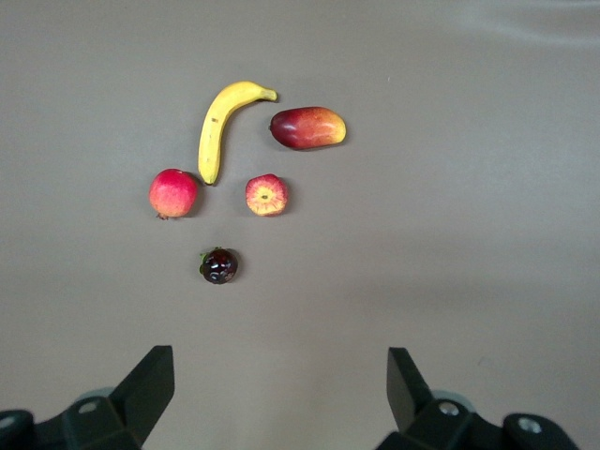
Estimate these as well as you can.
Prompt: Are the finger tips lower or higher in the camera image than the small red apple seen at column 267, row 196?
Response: The finger tips are lower in the camera image.

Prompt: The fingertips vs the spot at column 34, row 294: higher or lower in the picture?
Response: The fingertips are lower in the picture.

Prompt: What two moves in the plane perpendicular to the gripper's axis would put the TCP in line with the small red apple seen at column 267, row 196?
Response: Go 2 inches to the left and 3 inches up.

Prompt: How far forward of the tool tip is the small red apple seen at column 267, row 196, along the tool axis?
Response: Something like 16 inches.

